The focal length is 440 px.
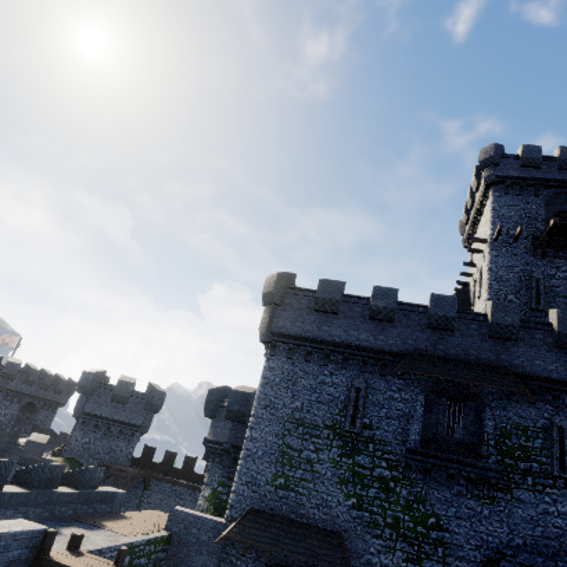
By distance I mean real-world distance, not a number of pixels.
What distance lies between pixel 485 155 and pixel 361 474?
2484 centimetres

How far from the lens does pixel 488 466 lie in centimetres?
1964

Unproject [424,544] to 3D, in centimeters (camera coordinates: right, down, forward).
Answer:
(620, 1128, 1947)

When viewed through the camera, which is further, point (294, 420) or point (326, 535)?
point (294, 420)

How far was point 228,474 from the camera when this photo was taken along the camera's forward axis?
2712 centimetres

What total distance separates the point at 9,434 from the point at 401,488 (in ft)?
105

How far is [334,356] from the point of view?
23.6 m

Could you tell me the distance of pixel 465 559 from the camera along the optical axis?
1895cm

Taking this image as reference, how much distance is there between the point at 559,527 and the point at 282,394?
13.4 meters

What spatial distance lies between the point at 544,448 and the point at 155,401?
2942cm

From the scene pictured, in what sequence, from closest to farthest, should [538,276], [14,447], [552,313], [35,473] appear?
[35,473], [552,313], [538,276], [14,447]

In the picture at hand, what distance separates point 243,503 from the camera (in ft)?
71.1

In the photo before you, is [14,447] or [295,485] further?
[14,447]

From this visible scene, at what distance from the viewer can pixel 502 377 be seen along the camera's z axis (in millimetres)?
20741

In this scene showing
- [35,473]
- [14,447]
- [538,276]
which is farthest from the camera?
[14,447]

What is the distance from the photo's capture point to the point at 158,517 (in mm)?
24750

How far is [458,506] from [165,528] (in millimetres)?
13608

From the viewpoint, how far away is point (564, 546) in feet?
60.3

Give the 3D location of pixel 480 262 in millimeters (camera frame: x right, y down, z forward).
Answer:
(14977, -1596, 32889)

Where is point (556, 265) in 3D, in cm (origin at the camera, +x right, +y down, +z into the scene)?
(1823, -122, 2871)

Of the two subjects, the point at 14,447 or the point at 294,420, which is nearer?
the point at 294,420

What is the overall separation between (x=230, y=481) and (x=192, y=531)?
18.0ft

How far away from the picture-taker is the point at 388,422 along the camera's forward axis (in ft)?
71.4
